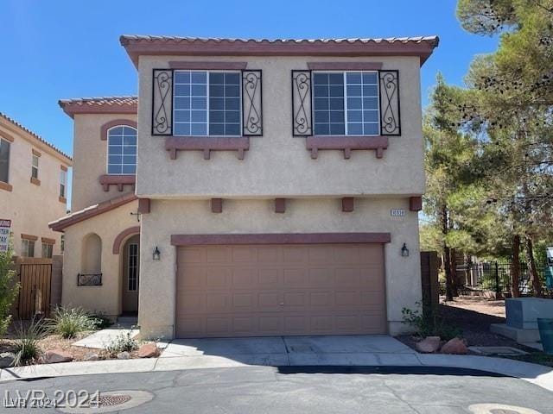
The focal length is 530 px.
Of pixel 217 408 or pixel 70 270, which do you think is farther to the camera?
pixel 70 270

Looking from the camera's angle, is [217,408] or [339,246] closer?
[217,408]

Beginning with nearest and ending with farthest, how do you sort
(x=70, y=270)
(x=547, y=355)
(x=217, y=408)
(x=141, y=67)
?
1. (x=217, y=408)
2. (x=547, y=355)
3. (x=141, y=67)
4. (x=70, y=270)

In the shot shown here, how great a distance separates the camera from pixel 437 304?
45.6ft

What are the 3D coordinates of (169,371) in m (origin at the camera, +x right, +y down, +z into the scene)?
(-1.89, 2.92, 9.48)

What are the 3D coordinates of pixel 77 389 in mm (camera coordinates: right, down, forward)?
(-3063, 2811, 8211)

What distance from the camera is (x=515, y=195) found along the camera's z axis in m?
13.9

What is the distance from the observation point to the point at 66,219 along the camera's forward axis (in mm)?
15680

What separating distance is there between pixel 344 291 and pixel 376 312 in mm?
911

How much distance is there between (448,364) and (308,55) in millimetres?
7460

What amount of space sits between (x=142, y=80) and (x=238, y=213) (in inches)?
151

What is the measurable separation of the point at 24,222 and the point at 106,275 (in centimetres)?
753

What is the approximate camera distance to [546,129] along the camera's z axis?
12844 millimetres

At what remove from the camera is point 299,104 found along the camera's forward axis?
41.1 ft

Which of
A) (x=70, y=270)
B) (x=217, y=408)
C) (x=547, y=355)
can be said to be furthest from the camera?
(x=70, y=270)

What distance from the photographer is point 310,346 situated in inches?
449

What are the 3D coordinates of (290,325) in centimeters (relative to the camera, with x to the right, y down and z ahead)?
(34, 281, 1263)

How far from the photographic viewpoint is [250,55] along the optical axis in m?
12.6

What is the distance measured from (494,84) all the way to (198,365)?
31.7 ft

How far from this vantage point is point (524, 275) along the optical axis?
2344 centimetres

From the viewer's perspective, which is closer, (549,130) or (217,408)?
(217,408)

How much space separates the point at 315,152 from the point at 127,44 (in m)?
5.01

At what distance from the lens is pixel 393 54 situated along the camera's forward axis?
1278 centimetres
